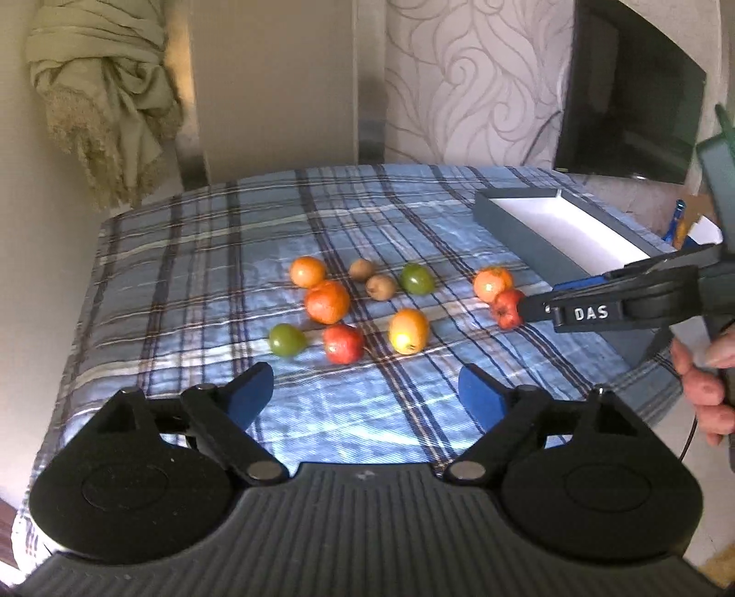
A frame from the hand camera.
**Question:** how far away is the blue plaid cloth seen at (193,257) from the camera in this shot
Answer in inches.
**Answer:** Its depth is about 14.8 in.

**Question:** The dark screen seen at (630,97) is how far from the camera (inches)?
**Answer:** Close to 25.5 in.

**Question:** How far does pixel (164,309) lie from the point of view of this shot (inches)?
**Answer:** Roughly 11.9 in from the viewpoint.

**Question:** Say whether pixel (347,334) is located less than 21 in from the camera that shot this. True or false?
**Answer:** true

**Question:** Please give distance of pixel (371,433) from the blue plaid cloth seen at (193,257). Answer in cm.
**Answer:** roughly 30.3 cm

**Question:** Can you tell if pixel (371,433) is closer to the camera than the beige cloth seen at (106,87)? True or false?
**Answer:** true

